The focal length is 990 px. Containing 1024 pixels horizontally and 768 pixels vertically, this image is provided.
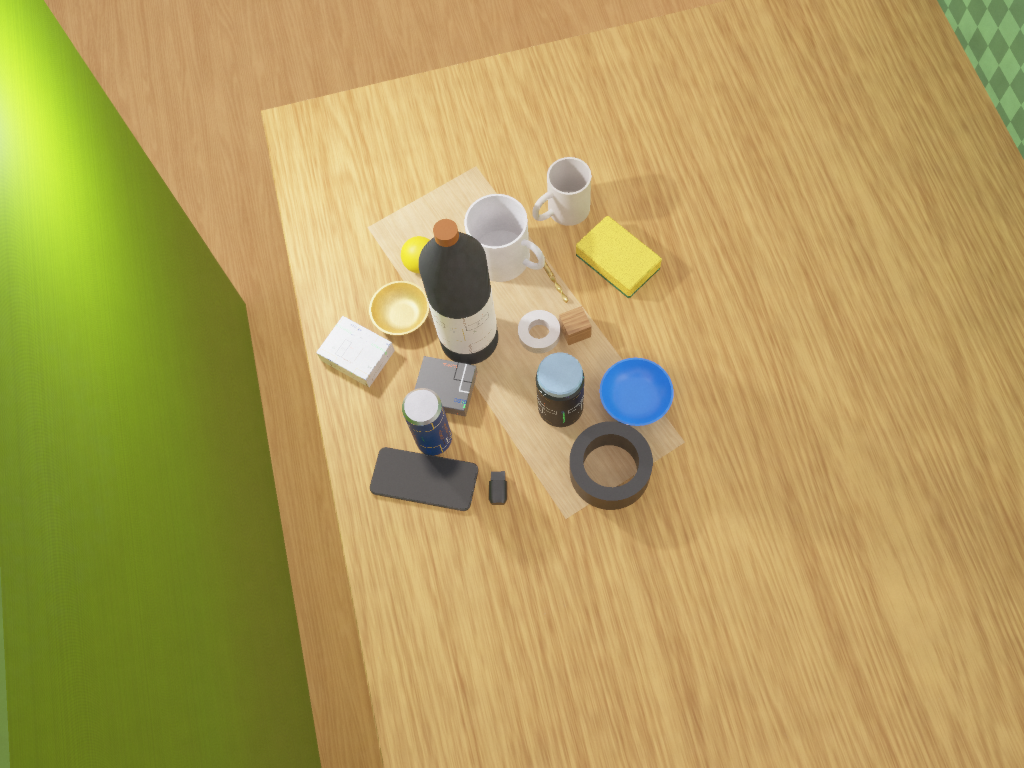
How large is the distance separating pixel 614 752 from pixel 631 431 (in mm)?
417

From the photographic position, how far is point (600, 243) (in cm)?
149.8

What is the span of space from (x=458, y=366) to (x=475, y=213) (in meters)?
0.23

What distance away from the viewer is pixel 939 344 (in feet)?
4.73

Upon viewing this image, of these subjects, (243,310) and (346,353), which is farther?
(243,310)

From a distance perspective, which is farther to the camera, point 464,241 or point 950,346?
point 950,346

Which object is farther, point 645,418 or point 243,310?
point 243,310

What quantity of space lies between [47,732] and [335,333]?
0.71 meters

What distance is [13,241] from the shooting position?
3.527 feet

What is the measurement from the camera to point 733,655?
1.29 metres

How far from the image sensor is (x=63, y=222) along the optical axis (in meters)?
1.24

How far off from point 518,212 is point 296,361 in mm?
876

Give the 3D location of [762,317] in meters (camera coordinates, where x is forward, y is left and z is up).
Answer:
(1.472, -0.372, 0.099)

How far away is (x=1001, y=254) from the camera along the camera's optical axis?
4.889 ft

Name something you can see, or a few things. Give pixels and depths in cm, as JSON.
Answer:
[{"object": "box", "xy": [448, 383], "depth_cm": 143.1}]

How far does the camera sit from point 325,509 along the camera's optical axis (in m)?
2.04

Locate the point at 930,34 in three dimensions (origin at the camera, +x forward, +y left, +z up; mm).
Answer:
(1651, -697, 582)

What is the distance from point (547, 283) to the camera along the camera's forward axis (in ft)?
4.96
